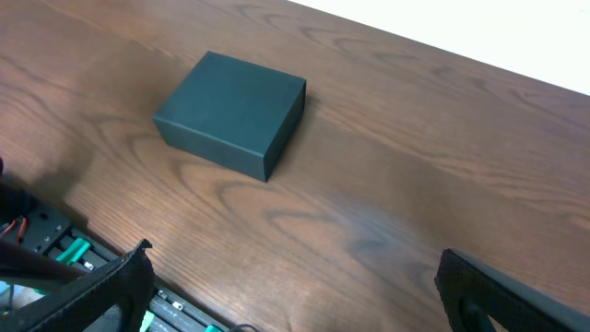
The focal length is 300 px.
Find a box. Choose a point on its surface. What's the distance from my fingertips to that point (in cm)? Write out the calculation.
Where the fingertips would meet: pixel (291, 274), depth ≈ 9.5 cm
Box: pixel (228, 116), depth ≈ 48.1 cm
Ahead = object depth - fingertip depth = 48.1 - 9.5 = 38.6 cm
Right of the fingertips ≈ -10.3 cm
Down from the fingertips ≈ -11.2 cm
Straight-line distance = √(ahead² + right² + down²) = √(38.6² + (-10.3)² + (-11.2)²) = 41.5 cm
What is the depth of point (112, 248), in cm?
44.8
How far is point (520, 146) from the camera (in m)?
0.567
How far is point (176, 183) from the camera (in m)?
0.509
